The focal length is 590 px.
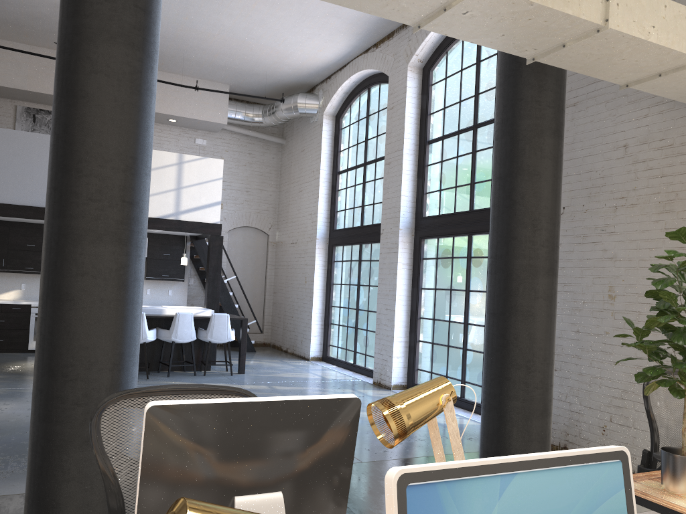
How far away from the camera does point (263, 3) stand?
8.46 metres

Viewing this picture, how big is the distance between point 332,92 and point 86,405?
9022mm

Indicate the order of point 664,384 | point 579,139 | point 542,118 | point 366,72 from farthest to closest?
1. point 366,72
2. point 579,139
3. point 542,118
4. point 664,384

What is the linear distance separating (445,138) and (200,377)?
4922mm

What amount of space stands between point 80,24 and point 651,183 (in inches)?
174

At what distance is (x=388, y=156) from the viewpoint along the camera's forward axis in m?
9.02

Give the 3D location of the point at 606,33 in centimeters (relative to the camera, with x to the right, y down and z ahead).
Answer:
(153, -135, 344)

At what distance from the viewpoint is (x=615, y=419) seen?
516 centimetres

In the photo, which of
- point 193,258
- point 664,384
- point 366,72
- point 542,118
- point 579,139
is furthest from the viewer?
point 193,258

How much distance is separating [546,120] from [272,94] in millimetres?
9018

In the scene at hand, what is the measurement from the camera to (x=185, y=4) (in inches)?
340

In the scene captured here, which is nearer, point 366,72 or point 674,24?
point 674,24

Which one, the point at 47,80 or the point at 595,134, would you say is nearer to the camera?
the point at 595,134

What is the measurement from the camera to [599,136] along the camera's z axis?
5.49 m

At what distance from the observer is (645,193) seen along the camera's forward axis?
503 cm

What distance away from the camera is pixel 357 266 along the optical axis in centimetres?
1043

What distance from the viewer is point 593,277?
5458 millimetres

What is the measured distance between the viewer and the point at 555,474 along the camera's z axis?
959 mm

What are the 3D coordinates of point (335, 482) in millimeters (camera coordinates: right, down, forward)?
(-18, 505, 1383)

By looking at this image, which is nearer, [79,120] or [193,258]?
[79,120]

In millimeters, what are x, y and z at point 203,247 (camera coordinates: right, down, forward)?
(-2756, -373, 11722)

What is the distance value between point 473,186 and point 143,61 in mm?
5190

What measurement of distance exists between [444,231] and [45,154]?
6035mm
